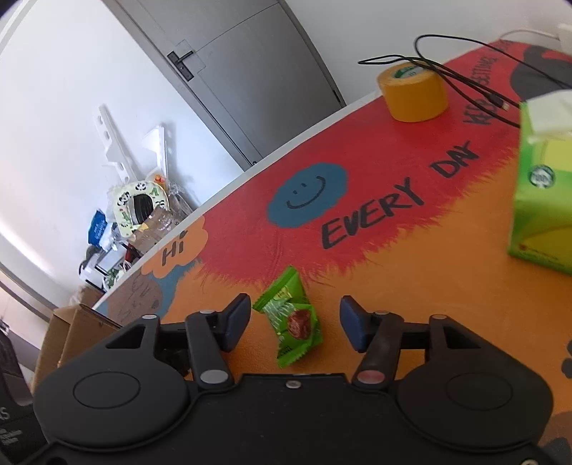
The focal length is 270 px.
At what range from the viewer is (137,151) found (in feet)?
5.022

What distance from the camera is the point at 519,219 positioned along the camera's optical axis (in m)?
0.103

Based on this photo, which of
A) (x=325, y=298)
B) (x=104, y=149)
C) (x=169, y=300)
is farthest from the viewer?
(x=104, y=149)

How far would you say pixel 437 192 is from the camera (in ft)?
0.641

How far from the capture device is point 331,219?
24.0cm

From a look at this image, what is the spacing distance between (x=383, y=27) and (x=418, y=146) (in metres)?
0.830

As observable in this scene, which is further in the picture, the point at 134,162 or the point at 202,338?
the point at 134,162

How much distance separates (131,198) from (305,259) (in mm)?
1558

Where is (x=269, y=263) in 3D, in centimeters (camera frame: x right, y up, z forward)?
(-2.2, -2.5, 24.8)

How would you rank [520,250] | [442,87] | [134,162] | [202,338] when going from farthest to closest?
[134,162]
[442,87]
[520,250]
[202,338]

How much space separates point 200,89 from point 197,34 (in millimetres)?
372

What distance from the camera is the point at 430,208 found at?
0.623ft

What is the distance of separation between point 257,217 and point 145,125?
1631 mm

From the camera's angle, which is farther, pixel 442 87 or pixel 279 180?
pixel 279 180

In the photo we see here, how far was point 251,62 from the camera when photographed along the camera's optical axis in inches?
55.56

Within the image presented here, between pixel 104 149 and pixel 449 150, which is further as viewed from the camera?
pixel 104 149

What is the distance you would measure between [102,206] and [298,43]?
1.828 m

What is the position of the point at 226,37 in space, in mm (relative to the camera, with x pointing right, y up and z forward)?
(-411, 1215, 1266)

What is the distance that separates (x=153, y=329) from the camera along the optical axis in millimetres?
76

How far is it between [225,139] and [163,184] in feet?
1.706

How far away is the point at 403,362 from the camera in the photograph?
0.411 ft

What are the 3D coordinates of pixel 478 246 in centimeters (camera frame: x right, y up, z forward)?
(12.5, -0.7, 15.0)

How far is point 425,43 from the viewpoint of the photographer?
22.98 inches
